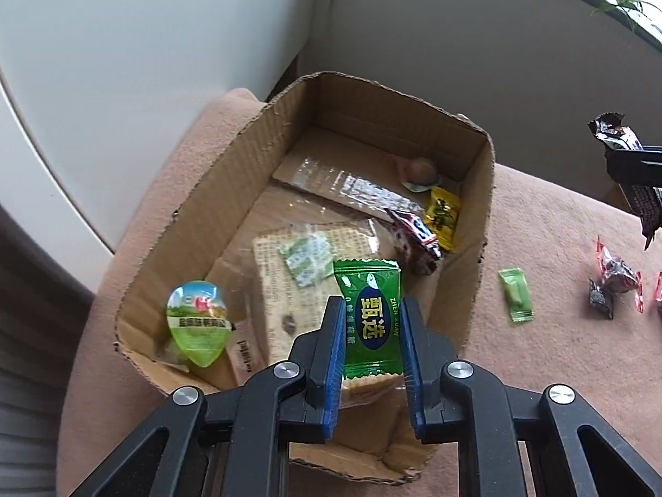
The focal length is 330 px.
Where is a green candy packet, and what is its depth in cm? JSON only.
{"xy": [368, 284], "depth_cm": 12.0}
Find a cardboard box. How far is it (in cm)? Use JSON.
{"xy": [326, 107], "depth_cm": 29.1}
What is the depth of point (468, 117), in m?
0.77
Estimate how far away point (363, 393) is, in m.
0.16
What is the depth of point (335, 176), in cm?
27.3
